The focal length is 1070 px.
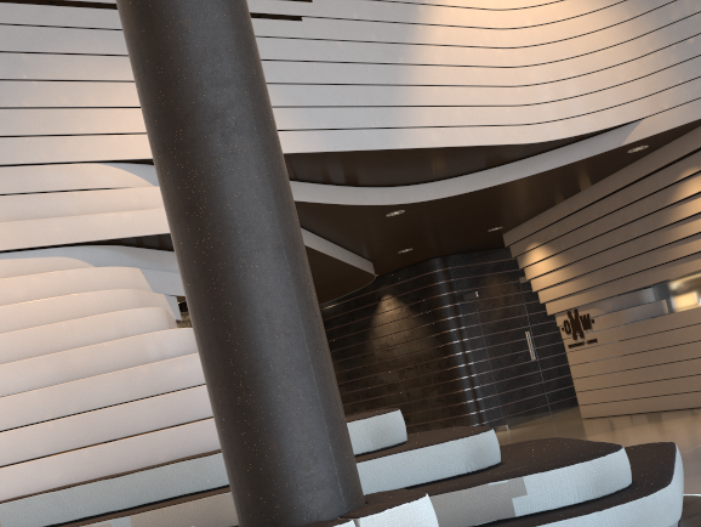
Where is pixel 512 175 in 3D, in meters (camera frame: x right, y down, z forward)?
(1.57, -0.83, 10.94)

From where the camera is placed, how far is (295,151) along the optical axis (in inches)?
323

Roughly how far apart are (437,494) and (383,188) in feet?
20.6

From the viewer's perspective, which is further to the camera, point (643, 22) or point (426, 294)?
point (426, 294)

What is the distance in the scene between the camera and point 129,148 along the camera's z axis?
717 cm

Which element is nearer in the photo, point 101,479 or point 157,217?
point 101,479

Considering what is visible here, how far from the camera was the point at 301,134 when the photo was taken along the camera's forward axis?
829cm

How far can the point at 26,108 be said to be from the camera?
6.75 m

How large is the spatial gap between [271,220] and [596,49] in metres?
8.14

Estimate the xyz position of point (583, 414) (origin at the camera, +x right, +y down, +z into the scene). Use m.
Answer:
(3.07, 2.01, 14.38)

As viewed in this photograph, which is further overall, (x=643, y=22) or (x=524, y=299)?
(x=524, y=299)

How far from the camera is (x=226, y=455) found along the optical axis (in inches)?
119

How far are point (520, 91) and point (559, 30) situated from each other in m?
0.74

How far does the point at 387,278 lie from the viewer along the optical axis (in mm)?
16708

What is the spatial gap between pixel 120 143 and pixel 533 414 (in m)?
9.74

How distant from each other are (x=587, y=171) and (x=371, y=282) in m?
5.83

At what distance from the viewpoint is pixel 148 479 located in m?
4.97

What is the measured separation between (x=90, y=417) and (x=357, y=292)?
1190cm

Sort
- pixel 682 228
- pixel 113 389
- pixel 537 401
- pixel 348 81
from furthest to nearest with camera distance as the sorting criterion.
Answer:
1. pixel 537 401
2. pixel 682 228
3. pixel 348 81
4. pixel 113 389

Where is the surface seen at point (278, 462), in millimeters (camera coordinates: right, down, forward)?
(-197, 546, 2916)

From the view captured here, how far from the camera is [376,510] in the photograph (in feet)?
9.31

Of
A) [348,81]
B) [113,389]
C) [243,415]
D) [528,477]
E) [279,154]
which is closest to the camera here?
[243,415]

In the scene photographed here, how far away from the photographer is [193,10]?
121 inches
